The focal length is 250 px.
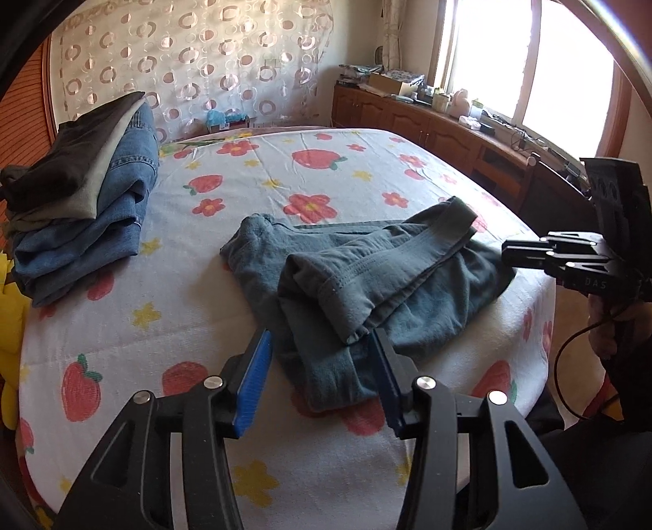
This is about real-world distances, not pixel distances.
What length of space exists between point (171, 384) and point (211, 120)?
1.924 metres

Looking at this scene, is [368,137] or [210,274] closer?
[210,274]

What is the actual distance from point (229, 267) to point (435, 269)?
0.150m

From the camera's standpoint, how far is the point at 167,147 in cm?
100.5

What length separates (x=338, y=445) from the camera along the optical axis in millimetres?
108

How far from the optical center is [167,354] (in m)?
0.130

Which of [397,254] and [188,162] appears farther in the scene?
[188,162]

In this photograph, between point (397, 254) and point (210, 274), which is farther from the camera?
point (210, 274)

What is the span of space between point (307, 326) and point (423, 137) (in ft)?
5.113

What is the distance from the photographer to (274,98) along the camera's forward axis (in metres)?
1.580

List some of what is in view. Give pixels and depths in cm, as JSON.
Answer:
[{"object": "strawberry sheet", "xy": [204, 326], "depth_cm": 14.7}, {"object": "teal pants", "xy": [367, 277], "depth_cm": 13.4}]

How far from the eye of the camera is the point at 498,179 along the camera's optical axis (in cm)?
94.6

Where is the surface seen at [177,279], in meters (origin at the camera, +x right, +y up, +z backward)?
(-0.107, -0.003, -0.168)

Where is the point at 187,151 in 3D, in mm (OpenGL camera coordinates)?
(-216, 201, -334)

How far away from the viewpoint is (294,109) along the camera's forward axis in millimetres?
1706

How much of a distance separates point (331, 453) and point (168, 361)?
10.7 centimetres

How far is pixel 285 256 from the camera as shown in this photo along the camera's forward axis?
0.169 meters

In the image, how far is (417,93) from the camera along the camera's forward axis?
1349 mm
